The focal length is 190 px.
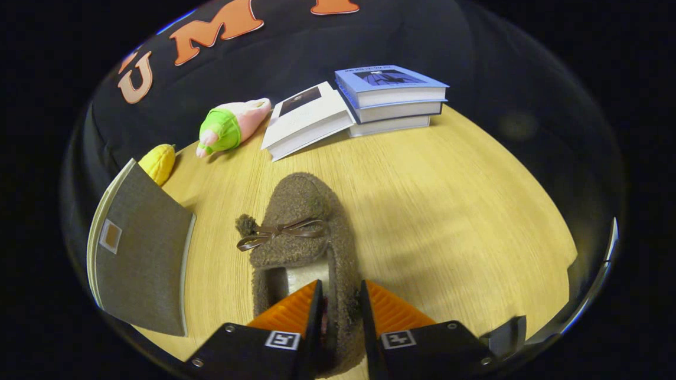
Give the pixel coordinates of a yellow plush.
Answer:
(159,162)

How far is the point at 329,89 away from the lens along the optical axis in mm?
390

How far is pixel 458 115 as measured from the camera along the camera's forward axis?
1.149 feet

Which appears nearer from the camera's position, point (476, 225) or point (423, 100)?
point (476, 225)

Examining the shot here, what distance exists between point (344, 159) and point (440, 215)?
0.171 metres

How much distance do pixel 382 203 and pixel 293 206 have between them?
10.7 cm

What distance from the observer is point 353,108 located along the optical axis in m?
0.319

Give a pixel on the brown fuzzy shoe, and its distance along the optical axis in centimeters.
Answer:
[301,238], 13.8 centimeters

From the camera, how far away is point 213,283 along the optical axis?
18.6 centimetres

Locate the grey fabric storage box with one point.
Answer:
(139, 255)

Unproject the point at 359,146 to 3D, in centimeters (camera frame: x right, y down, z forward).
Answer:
(3.6, -8.6, 31.8)

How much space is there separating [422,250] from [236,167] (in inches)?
14.72

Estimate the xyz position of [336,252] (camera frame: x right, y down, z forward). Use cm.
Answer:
(-0.1, 5.2, 13.4)

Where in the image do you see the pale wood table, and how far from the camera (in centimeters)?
[461,219], 18.4 centimeters

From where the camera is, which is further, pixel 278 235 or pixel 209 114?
pixel 209 114

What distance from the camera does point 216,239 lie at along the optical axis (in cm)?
23.8

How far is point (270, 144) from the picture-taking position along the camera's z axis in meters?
0.311

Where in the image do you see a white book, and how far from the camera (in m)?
(307,123), 0.304 m

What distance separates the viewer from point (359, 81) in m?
0.298

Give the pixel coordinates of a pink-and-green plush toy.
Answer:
(231,125)

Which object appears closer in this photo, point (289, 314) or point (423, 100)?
point (289, 314)

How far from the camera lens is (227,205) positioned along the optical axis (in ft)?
0.936

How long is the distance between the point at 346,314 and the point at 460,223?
16.2 cm
